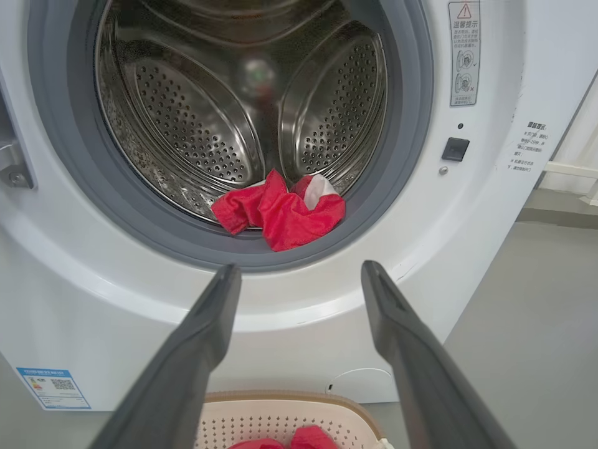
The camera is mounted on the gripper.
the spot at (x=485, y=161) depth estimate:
28.5 cm
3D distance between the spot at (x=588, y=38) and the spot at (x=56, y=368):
65.2 cm
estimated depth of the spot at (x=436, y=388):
5.8 cm
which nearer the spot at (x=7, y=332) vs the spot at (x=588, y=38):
the spot at (x=588, y=38)
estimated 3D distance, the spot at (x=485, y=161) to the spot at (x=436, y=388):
28.9 cm
